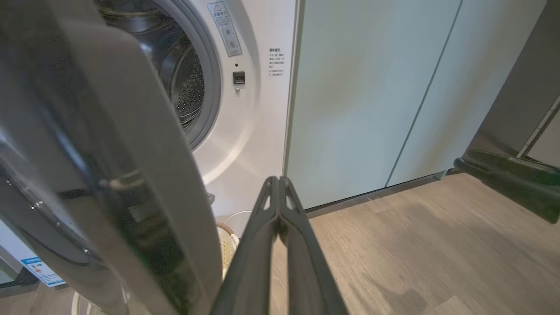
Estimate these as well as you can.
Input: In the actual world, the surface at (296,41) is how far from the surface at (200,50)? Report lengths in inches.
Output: Roughly 6.4in
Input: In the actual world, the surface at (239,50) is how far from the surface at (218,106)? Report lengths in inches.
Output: Roughly 4.2in
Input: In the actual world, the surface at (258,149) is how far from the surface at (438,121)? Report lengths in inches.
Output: Roughly 23.7in
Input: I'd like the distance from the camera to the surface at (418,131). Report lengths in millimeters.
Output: Roughly 664mm
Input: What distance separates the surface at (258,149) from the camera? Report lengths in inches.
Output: Roughly 18.3in
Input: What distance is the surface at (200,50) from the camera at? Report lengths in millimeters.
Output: Roughly 336mm
